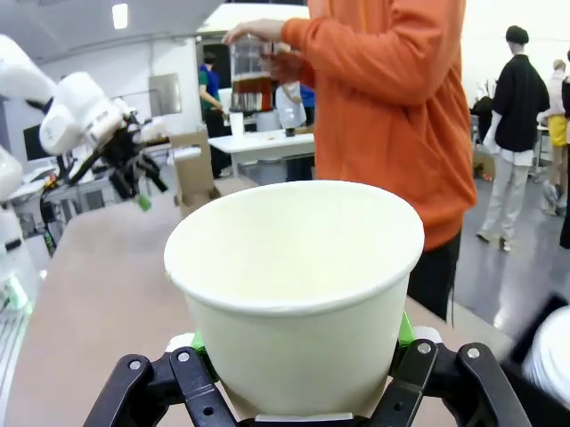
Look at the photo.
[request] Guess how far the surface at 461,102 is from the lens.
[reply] 0.50 m.
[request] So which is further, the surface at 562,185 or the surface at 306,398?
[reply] The surface at 562,185.
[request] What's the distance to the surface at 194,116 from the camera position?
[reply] 5.90 m.
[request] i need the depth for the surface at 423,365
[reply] 0.09 m.
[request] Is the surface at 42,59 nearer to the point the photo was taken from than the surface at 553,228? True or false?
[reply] False.
